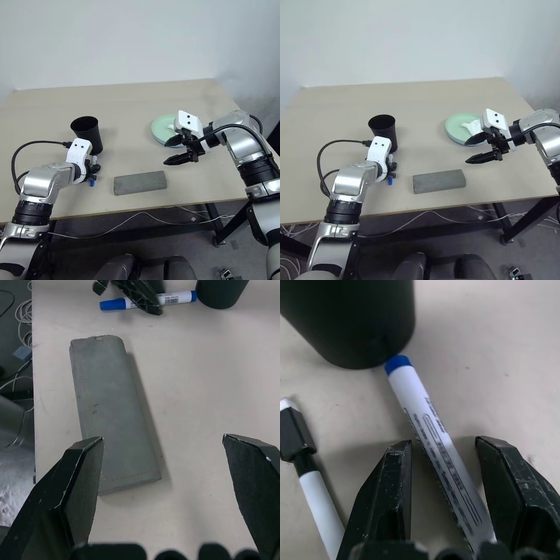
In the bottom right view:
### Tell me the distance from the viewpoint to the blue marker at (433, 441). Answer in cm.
9.9 centimeters

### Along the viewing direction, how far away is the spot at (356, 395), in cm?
12.4 centimeters

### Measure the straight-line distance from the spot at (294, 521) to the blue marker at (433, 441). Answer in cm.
7.4 centimeters

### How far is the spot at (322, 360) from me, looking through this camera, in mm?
133 millimeters

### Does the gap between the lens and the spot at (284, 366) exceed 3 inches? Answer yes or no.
yes

